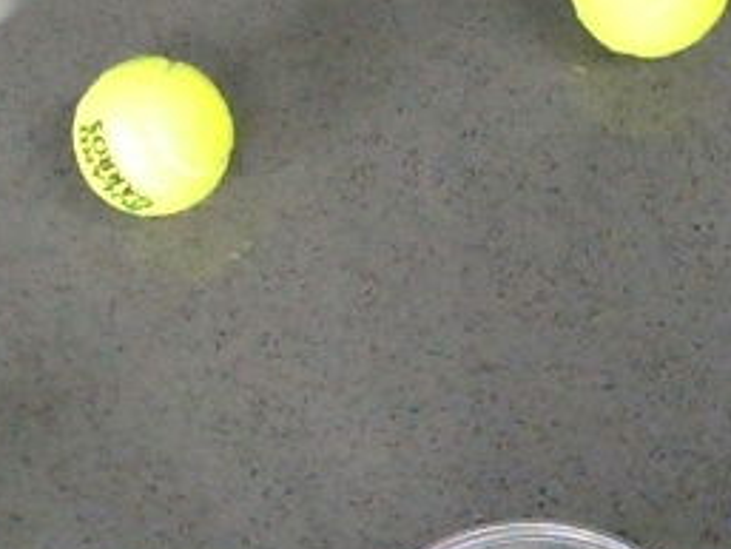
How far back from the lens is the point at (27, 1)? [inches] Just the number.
23.2
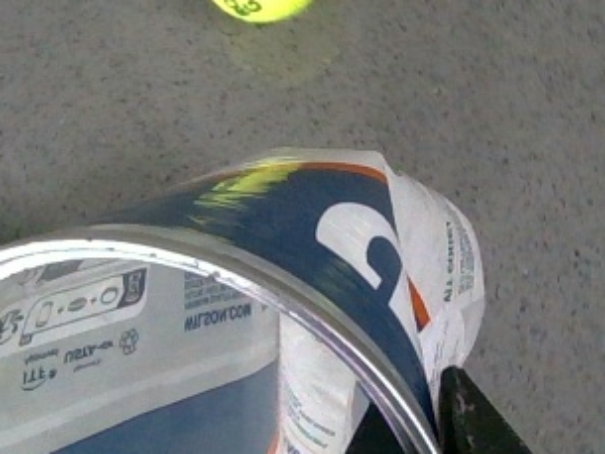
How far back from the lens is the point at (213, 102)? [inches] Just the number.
16.5
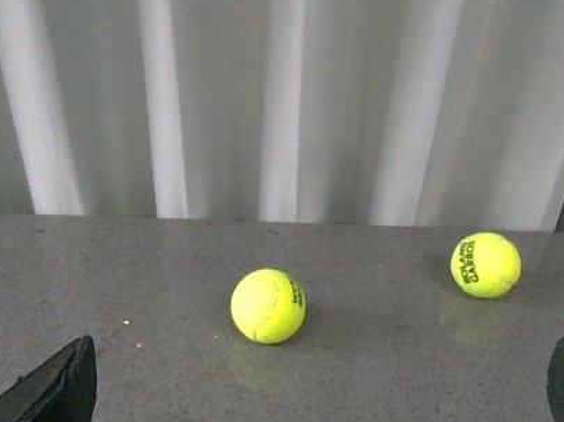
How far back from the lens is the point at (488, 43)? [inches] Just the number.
24.9
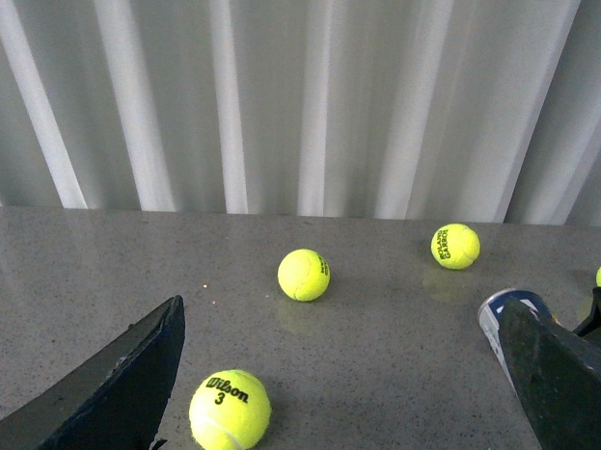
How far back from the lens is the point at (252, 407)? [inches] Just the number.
12.5
